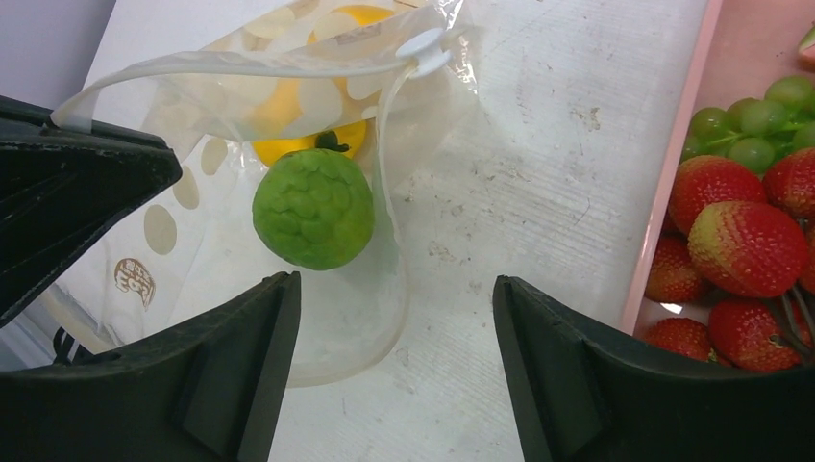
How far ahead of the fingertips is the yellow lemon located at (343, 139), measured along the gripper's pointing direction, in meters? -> About 0.162 m along the axis.
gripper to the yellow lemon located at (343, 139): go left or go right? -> Looks like left.
